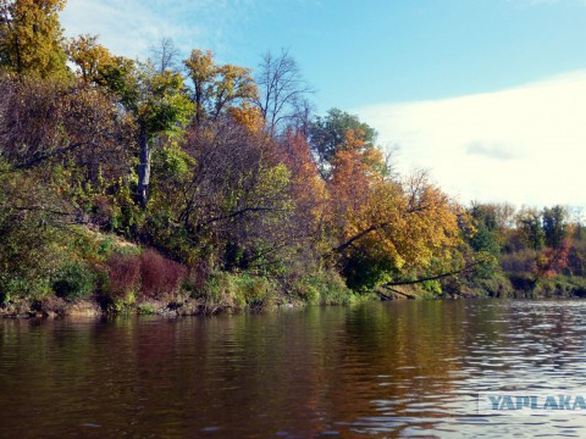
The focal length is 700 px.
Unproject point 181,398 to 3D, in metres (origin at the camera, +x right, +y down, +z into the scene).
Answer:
(-1.97, 3.15, 12.33)

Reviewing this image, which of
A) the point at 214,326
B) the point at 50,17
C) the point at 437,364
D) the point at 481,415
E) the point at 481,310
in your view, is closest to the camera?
the point at 481,415

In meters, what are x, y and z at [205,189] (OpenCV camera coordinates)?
(-5.49, -1.88, 44.05)

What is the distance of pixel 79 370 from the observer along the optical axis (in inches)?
614

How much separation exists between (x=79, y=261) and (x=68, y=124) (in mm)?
11634

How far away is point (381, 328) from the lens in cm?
2847

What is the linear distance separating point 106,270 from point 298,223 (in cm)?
1464

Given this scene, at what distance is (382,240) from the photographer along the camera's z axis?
60.0 meters

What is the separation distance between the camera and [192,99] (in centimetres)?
6206

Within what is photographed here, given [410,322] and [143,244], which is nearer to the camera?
[410,322]

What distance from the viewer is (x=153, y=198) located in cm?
4466

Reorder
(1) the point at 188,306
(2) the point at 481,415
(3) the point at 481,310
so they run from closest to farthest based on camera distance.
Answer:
1. (2) the point at 481,415
2. (1) the point at 188,306
3. (3) the point at 481,310

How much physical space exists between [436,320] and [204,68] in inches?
1409

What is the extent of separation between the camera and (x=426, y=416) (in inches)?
427

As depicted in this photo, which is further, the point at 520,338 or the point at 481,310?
the point at 481,310

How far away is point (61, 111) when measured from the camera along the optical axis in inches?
1670

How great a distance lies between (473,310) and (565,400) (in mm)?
33717

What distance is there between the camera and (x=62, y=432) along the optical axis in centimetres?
970

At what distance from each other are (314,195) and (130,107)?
15.2 m

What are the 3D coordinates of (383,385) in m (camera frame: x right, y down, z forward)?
(1.77, 3.25, 13.63)

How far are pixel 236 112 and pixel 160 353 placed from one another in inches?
1777

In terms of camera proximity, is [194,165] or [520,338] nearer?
[520,338]

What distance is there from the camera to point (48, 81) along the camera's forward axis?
4456cm
